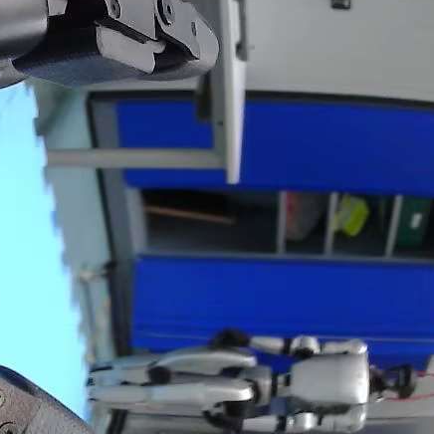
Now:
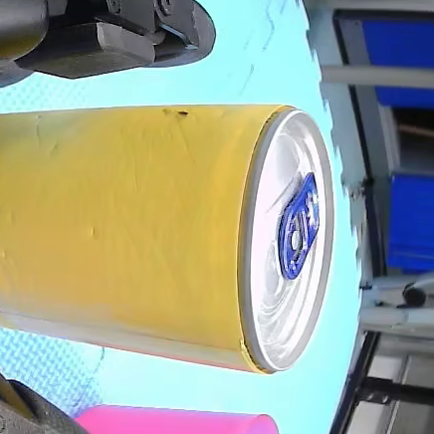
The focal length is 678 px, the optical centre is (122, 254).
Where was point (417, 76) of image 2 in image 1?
[165, 157]
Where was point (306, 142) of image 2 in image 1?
out of view
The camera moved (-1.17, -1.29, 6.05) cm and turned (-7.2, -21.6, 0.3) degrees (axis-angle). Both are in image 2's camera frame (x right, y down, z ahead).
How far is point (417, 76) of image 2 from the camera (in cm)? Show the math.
Same point in image 1: (165, 157)
Lens distortion: too large to triangulate
Estimated depth ≈ 153.0 cm
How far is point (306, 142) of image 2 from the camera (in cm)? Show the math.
Same point in image 1: out of view, so can't triangulate
Estimated depth ≈ 12.5 cm
